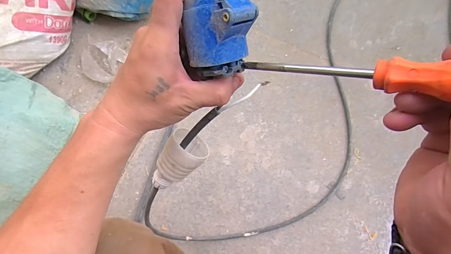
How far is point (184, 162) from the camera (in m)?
0.31
